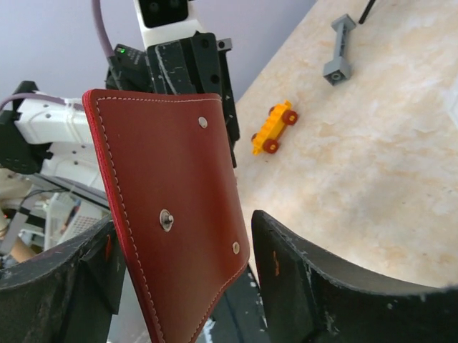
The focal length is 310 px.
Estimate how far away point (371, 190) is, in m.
0.40
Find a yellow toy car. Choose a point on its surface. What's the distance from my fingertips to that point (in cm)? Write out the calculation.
Where the fingertips would meet: at (188, 216), depth ≈ 14.9 cm
Yellow toy car: at (282, 116), depth ≈ 58.0 cm
Forward = object depth - fingertip depth = 58.0 - 14.9 = 43.1 cm
Right of the fingertips ≈ 16.4 cm
Down from the fingertips ≈ -12.9 cm
Total distance = sqrt(forward^2 + right^2 + down^2) = sqrt(43.1^2 + 16.4^2 + (-12.9)^2) = 47.9 cm
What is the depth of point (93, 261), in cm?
9.7
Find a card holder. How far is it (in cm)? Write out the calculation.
Position in the image: (157, 131)
Edges: (149, 94), (207, 318)
Apparent span = sqrt((207 - 149)^2 + (318 - 94)^2) = 231 px
Physical span ≈ 9.8 cm
Depth = focal length * physical span / apparent span = 310 * 9.8 / 231 = 13.2 cm
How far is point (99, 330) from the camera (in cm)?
10.4
